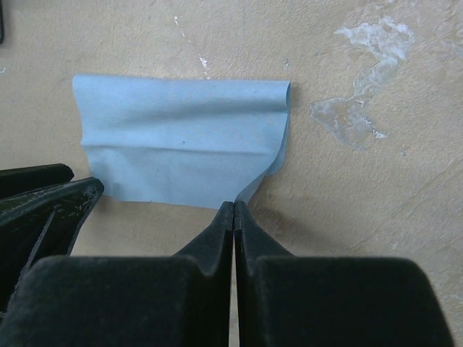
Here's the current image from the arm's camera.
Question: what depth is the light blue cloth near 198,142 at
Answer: 16.7 cm

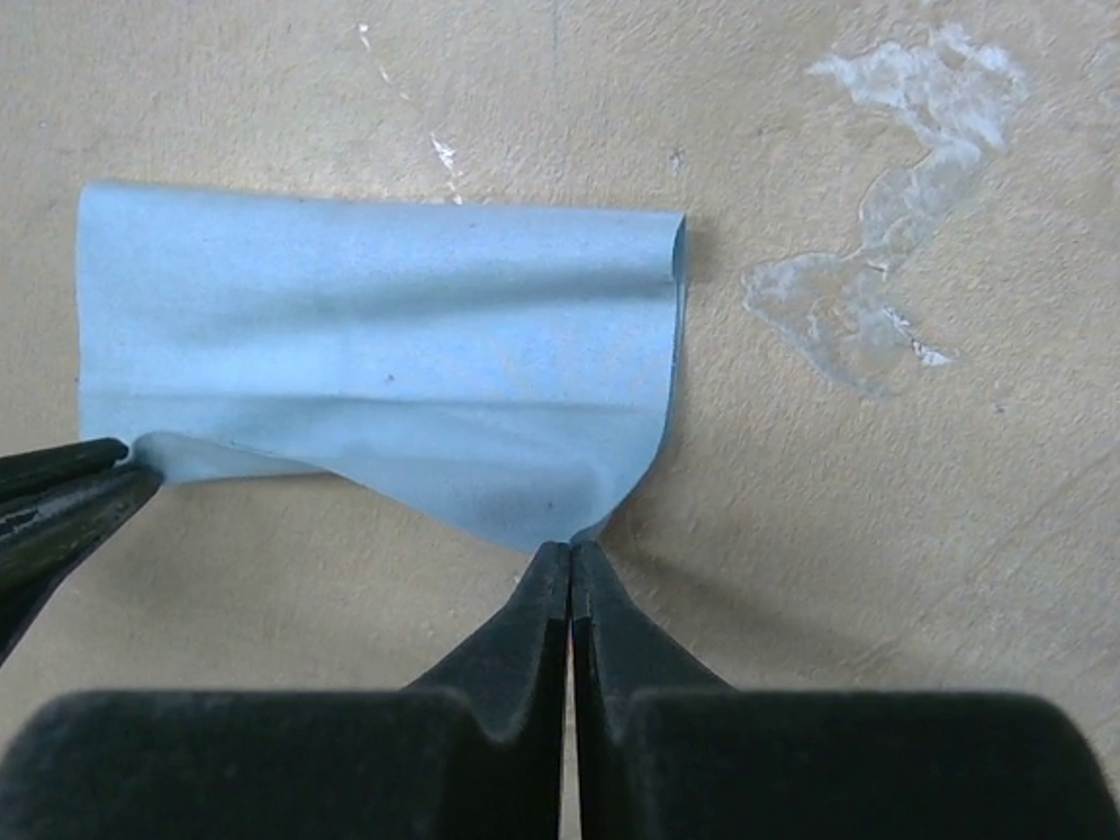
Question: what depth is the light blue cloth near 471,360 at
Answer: 15.6 cm

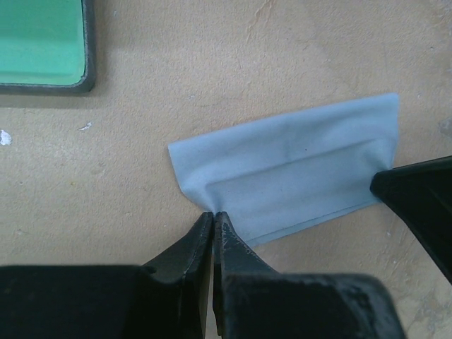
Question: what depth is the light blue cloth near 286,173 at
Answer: 16.0 cm

